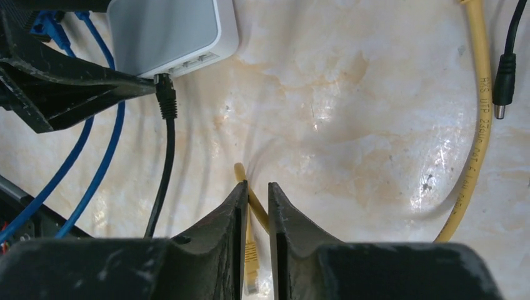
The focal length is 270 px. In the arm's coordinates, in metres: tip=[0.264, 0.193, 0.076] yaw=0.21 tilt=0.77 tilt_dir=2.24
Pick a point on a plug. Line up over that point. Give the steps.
Plug: pixel (505, 79)
Where the gripper would land: (293, 163)
Offset right in the image ≈ 0.120 m
Offset up in the image ≈ 0.060 m
Image right, in the arm's axes = (cos(yaw), sin(yaw)) = (cos(0.21), sin(0.21)) = (0.978, 0.208)
Image up, in the arm's axes = (-sin(yaw), cos(yaw)) = (-0.208, 0.978)
Move = offset right × image right + offset up × image up = 0.120 × (0.978, 0.208) + 0.060 × (-0.208, 0.978) = (0.105, 0.084) m
Target = tip + move = (0.264, 0.193) + (0.105, 0.084) = (0.369, 0.277) m
Length of the move = √(0.105² + 0.084²) = 0.134 m
Lined up already (within 0.02 m)? 0.134 ≥ 0.02, so no
